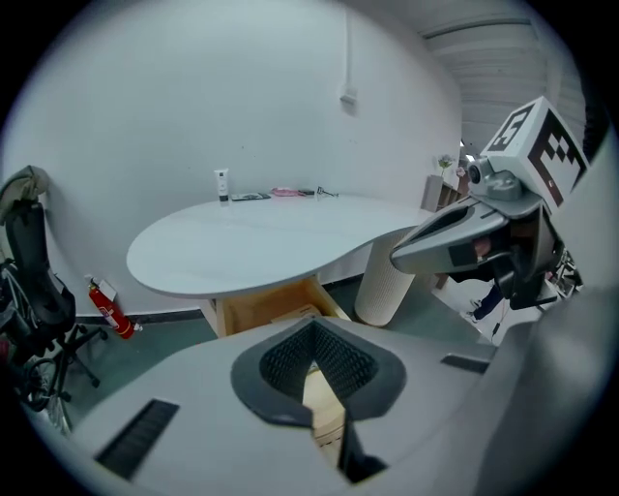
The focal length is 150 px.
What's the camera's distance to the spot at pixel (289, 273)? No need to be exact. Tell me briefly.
Close to 15 centimetres.

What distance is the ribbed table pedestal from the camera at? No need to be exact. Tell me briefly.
About 73 centimetres.

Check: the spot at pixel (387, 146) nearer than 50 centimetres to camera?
no

